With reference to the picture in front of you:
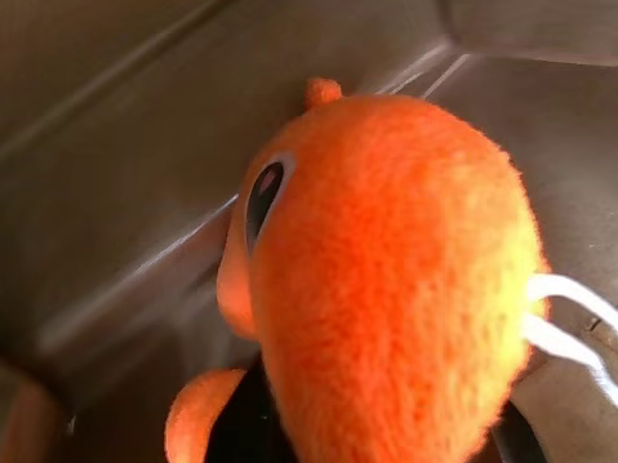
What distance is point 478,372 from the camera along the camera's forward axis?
2.16 inches

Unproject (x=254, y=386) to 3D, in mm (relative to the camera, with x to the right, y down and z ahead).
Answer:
(-7, 20, 66)

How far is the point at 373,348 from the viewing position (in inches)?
2.11

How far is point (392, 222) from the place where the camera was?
0.189 ft

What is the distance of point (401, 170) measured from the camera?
0.199 ft

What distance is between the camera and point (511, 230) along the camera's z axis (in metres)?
0.060

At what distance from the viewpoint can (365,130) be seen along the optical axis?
0.221 feet

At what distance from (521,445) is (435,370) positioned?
0.019 m

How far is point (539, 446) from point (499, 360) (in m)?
0.016

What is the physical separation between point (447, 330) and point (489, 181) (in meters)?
0.020

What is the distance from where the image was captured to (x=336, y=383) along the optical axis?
0.055m

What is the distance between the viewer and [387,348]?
0.053 metres

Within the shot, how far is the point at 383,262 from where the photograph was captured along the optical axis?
56 mm

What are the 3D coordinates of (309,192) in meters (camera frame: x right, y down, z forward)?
(0.000, -0.005, 0.066)

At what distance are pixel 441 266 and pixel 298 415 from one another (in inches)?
0.94

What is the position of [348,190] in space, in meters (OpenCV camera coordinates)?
(0.005, -0.005, 0.061)
